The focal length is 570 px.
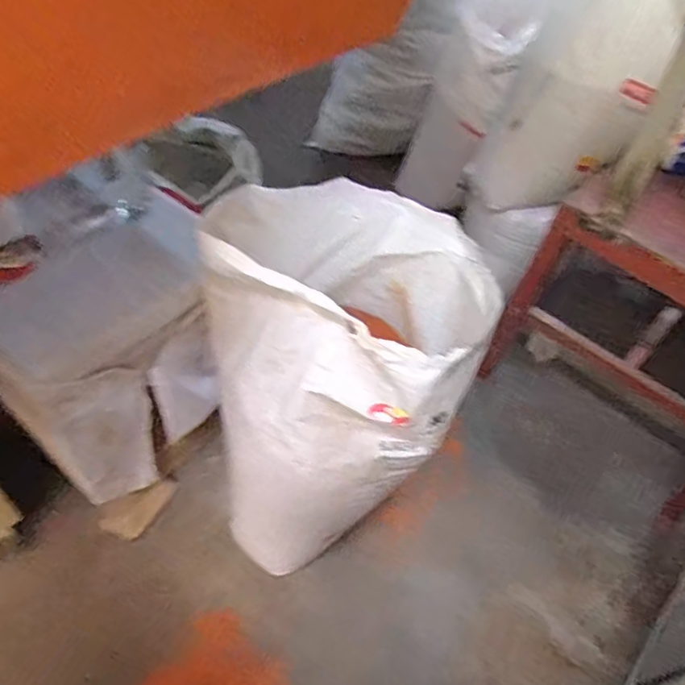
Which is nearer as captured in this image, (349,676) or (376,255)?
(376,255)

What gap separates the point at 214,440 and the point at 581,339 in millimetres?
823

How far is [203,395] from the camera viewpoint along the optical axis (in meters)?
1.033

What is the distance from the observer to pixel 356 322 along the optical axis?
26.76 inches

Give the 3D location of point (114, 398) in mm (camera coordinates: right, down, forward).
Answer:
(-363, 89, 907)

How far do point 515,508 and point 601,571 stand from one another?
19.7 centimetres

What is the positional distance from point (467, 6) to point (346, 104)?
21.86 inches

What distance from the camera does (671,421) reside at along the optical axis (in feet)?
3.972

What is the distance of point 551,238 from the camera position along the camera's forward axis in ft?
3.605

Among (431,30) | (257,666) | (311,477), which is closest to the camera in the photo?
(311,477)

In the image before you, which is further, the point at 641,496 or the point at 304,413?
the point at 641,496

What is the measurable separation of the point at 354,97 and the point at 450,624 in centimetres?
155.4

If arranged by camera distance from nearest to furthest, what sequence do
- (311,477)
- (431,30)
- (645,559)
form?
(311,477)
(645,559)
(431,30)

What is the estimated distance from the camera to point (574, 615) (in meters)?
1.095

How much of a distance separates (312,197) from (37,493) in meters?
0.753

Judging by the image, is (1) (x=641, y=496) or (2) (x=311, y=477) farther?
(1) (x=641, y=496)

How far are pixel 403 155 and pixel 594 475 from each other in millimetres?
1121

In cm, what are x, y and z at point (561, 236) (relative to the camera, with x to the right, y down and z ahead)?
(41.2, -19.9, 107.5)

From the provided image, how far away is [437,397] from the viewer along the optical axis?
715 mm

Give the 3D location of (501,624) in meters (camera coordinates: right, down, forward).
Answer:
(0.300, 0.531, 1.078)

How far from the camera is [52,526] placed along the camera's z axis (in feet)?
3.546

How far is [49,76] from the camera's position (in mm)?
362

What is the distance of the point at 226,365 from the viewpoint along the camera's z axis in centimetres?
92.4
